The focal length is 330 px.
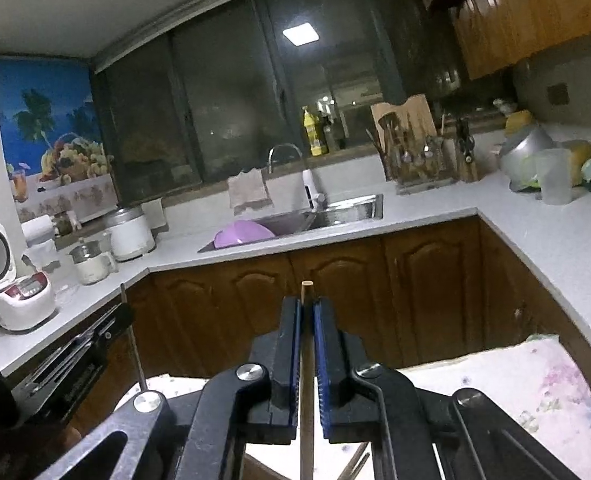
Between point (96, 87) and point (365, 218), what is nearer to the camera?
point (365, 218)

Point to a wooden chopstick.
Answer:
(307, 417)

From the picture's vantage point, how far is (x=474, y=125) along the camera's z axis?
55.13 inches

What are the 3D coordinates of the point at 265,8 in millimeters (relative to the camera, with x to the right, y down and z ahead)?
(-186, -1362, 1617)

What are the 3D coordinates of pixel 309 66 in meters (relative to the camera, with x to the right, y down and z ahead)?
(0.074, -0.964, 1.680)

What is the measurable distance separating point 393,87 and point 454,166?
1.814ft

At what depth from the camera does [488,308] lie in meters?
1.079

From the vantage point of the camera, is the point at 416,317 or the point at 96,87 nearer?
the point at 416,317

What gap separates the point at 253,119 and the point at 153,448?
1954 mm

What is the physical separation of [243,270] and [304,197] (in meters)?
0.584

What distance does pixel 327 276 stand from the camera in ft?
4.098

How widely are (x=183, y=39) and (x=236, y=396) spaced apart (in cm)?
230.0

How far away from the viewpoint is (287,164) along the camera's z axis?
170.6 centimetres

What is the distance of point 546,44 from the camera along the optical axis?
23.64 inches

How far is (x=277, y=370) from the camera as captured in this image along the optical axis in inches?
3.16

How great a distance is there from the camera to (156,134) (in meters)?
2.030

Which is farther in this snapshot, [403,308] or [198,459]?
[403,308]

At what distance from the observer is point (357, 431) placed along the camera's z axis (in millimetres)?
66
